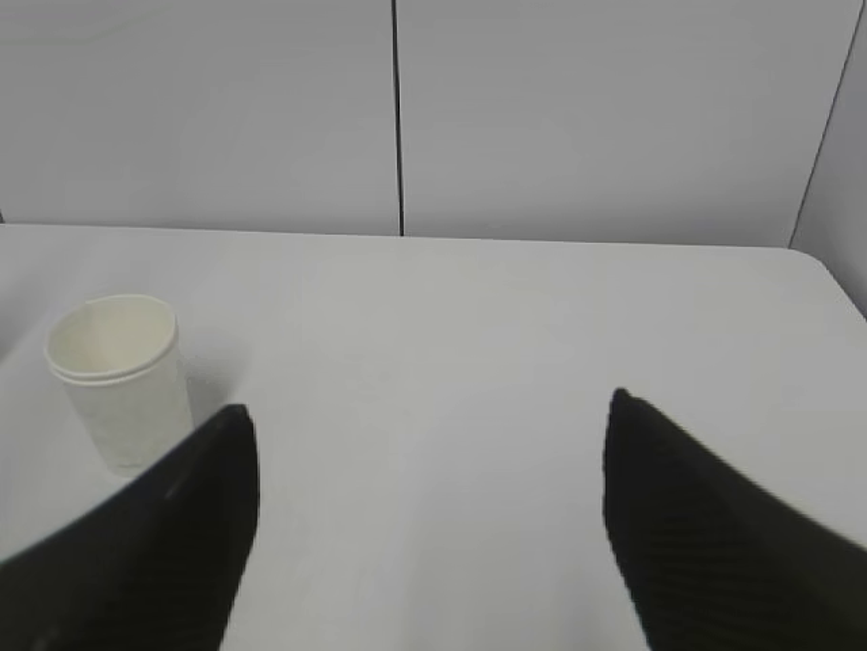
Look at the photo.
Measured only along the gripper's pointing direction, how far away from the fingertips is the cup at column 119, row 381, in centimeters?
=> Around 19.6 centimeters forward.
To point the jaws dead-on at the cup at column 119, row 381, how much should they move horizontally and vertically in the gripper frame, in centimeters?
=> Shift 15.4 centimeters left and 10.4 centimeters down.
